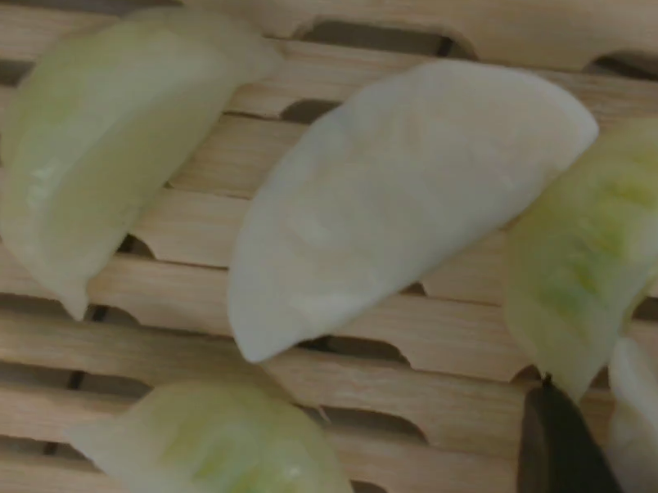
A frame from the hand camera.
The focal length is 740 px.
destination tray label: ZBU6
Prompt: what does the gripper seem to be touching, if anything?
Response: looks like a green dumpling's tip

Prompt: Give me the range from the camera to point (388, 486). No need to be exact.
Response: 6 inches

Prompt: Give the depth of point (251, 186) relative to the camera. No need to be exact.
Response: 5 inches

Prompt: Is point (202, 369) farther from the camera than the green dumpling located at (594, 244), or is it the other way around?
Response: point (202, 369)

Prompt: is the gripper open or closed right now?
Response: i can't tell, since only one dark tip shows at the bottom edge.

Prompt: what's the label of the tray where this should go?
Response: ZBU6

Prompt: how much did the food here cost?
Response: can't tell from the photo

